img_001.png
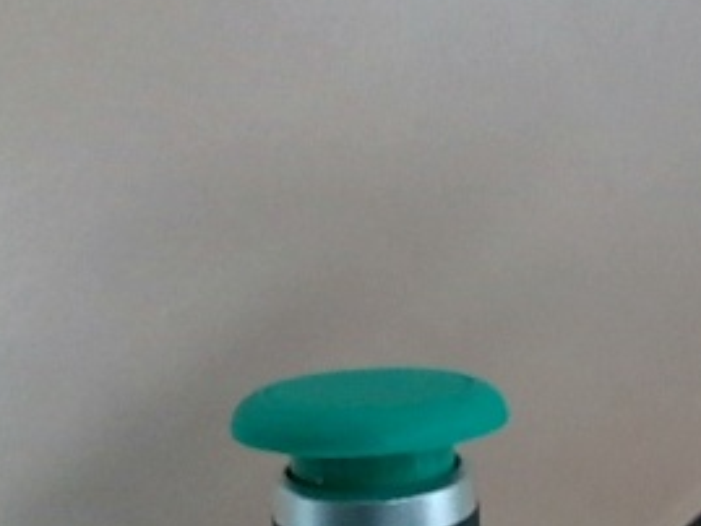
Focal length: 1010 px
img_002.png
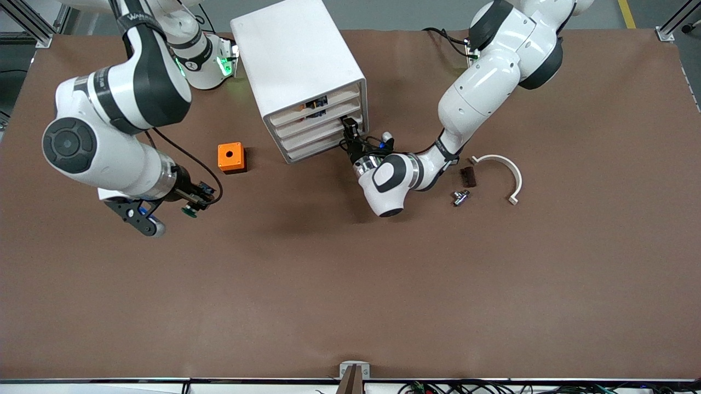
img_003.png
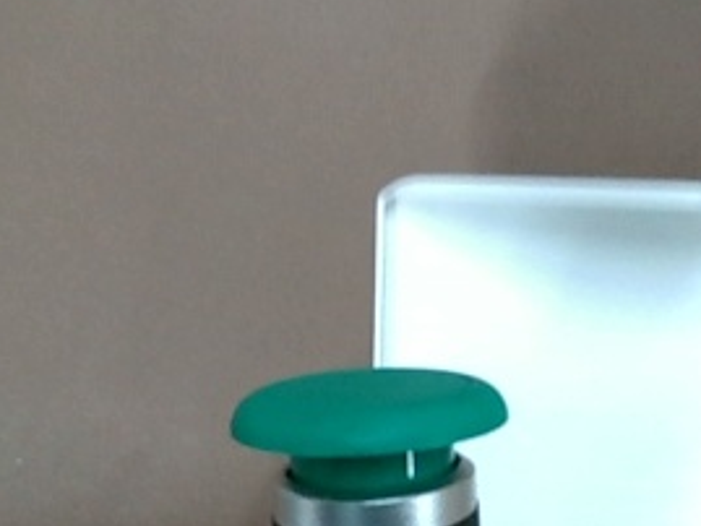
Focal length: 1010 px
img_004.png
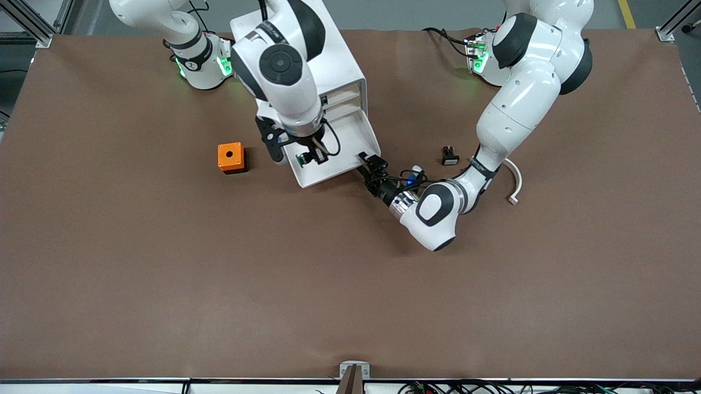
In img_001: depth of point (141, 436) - 46.2 centimeters
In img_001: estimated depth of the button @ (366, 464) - 12.9 centimeters
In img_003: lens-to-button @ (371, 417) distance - 12.8 centimeters
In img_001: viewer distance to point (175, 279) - 44.6 centimeters
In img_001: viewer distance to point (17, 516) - 47.2 centimeters
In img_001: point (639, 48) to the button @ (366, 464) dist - 33.5 centimeters
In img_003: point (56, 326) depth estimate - 38.8 centimeters
